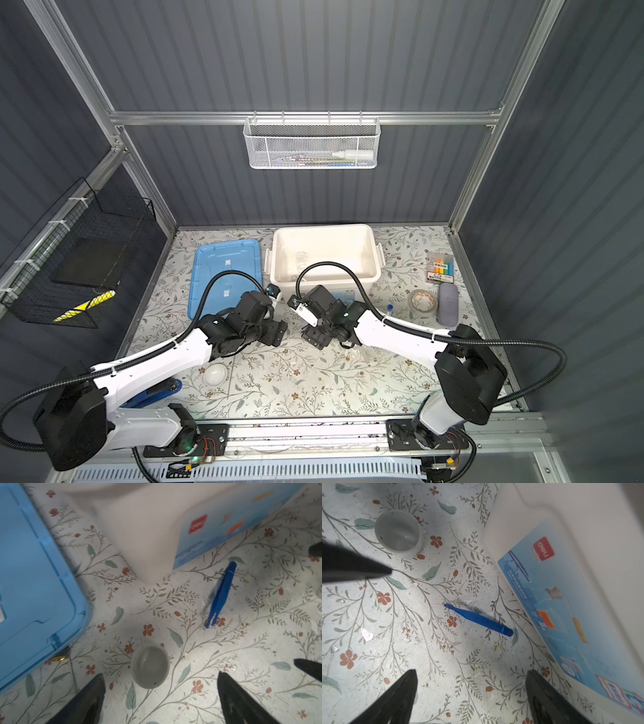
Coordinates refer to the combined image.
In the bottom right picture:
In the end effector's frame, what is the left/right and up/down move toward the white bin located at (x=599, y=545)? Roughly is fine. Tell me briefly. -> Correction is 0.07 metres right and 0.08 metres up.
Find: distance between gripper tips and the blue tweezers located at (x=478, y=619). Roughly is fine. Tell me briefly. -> My estimate: 0.09 metres.
